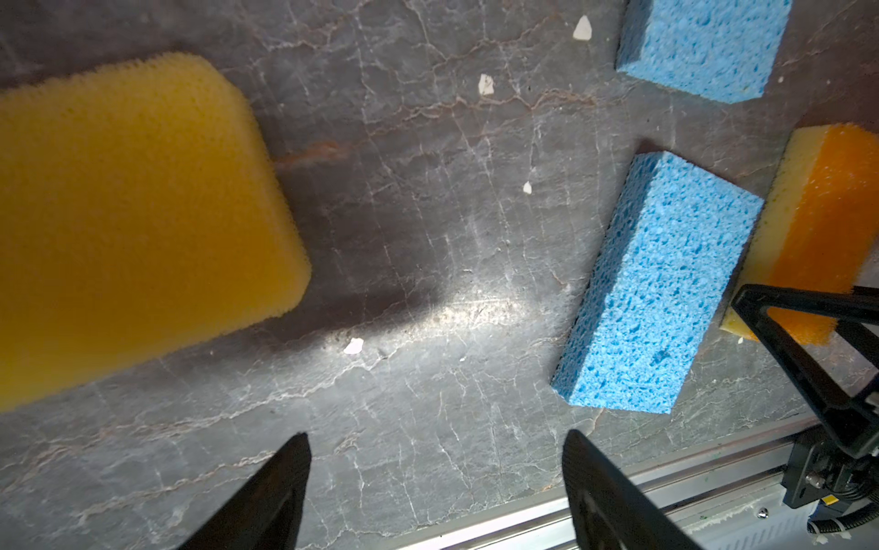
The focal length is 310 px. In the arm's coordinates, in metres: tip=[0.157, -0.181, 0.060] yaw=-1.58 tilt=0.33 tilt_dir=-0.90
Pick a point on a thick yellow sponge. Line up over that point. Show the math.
Thick yellow sponge: at (133, 214)
Where the gripper would land: (402, 358)
Gap right in the image ~ -0.076 m
Gap up in the image ~ 0.066 m
Image right, in the arm's axes = (cos(yaw), sin(yaw)) = (cos(-1.58), sin(-1.58)) = (-0.009, -1.000)
Image up, in the arm's axes = (-sin(yaw), cos(yaw)) = (1.000, -0.009)
Move = gap right * image right + gap up * image up = -0.076 * (-0.009, -1.000) + 0.066 * (1.000, -0.009) = (0.067, 0.075) m
Goal = tip + move = (0.157, -0.181) + (0.067, 0.075) = (0.224, -0.106) m
Length of the move = sqrt(0.067**2 + 0.075**2) = 0.101 m
Lined up to begin with (within 0.02 m)? 0.101 >= 0.02, so no
